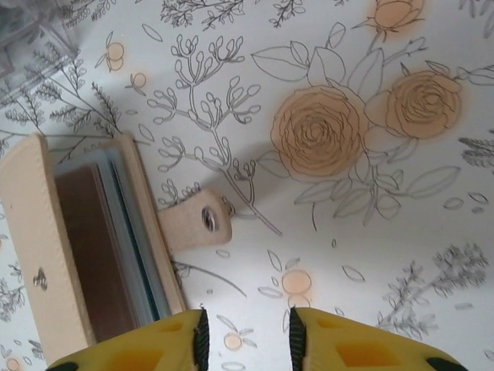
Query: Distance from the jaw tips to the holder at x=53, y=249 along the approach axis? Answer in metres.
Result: That'd be 0.028m.
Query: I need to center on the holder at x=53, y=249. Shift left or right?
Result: My answer: left.
